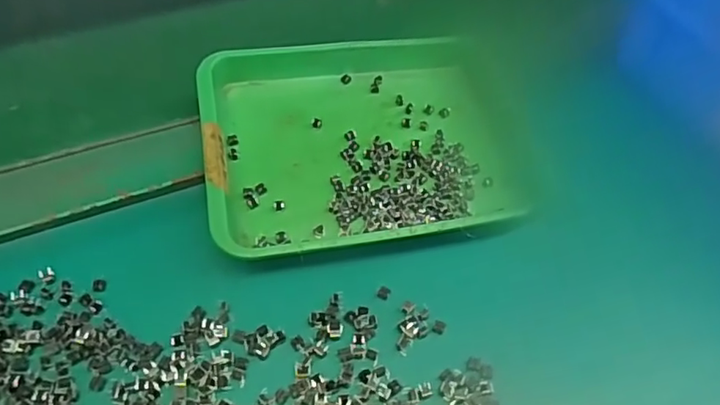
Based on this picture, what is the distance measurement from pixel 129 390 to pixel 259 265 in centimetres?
9.3

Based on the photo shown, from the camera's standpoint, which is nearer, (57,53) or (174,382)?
(174,382)

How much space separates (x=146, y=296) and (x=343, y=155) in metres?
0.152

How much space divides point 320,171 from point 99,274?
5.80 inches

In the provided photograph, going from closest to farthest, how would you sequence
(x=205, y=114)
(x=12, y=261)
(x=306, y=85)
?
(x=12, y=261)
(x=205, y=114)
(x=306, y=85)

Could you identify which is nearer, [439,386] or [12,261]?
[439,386]

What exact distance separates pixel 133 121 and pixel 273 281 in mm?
176

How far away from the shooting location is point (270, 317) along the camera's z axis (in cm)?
31.6

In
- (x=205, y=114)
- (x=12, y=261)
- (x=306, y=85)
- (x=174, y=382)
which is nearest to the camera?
(x=174, y=382)

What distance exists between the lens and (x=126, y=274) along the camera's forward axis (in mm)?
330

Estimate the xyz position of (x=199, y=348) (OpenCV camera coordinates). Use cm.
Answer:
(-8.4, 7.6, 30.2)

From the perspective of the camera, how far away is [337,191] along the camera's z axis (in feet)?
1.210

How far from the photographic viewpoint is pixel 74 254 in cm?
33.7

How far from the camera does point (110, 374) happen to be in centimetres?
29.1

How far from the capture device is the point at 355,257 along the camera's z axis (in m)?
0.333

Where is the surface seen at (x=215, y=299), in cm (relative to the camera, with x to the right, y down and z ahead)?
(-8.1, 5.4, 32.1)

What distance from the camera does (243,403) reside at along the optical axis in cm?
28.6

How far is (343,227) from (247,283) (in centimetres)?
6.8

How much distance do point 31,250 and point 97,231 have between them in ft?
0.119

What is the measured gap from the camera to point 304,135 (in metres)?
0.399

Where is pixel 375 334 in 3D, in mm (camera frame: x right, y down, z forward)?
(8, 72, 315)

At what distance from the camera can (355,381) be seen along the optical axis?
0.970 ft

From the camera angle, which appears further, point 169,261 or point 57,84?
point 57,84
